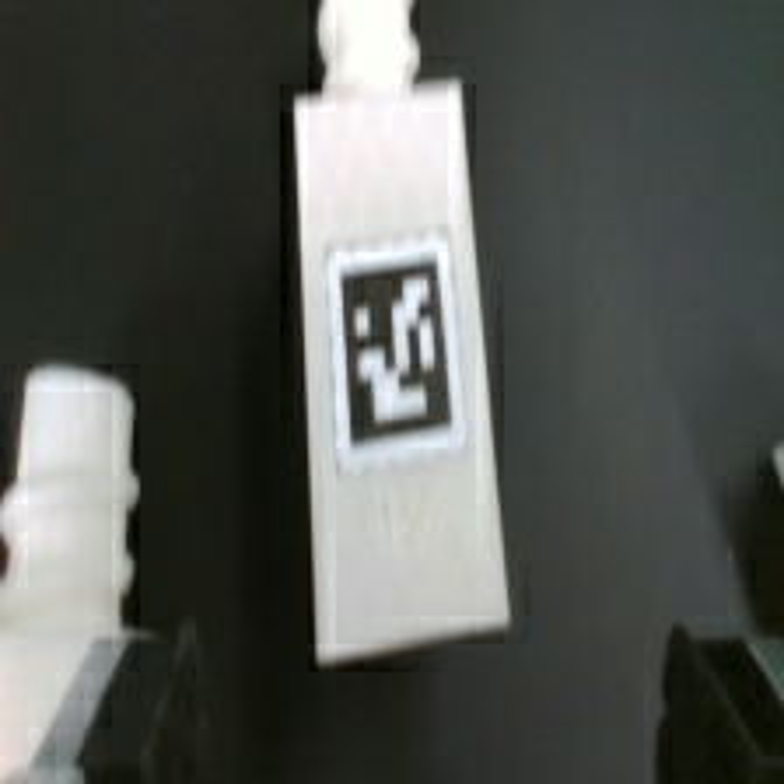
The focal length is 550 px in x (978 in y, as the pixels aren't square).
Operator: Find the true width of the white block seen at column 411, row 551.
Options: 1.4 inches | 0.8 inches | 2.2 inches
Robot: 1.4 inches
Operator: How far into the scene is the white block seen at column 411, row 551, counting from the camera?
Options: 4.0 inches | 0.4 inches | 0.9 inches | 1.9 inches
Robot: 4.0 inches
